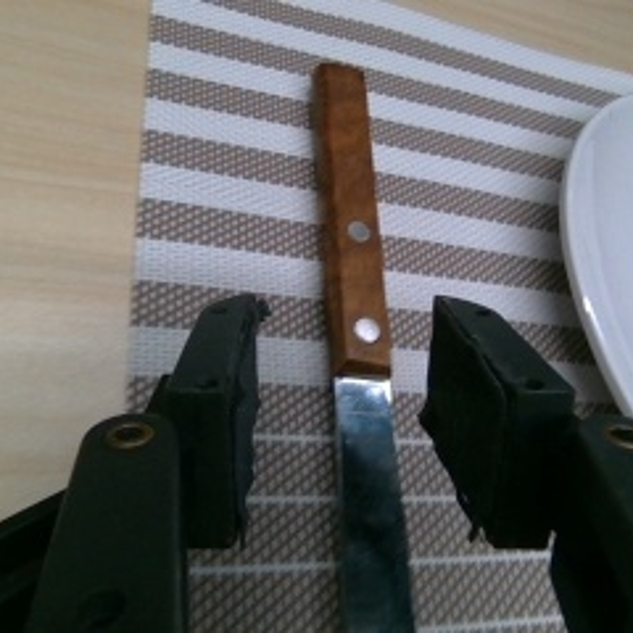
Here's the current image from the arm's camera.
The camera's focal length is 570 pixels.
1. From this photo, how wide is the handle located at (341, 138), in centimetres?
1.3 centimetres
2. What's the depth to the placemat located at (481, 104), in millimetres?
The camera is 201 millimetres from the placemat located at (481, 104).
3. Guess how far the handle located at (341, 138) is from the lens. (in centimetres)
Around 15.7 centimetres.
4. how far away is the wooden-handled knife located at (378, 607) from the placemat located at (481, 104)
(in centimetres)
About 16.8 centimetres.
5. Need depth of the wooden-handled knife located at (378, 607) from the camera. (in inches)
Estimated at 4.2 inches.
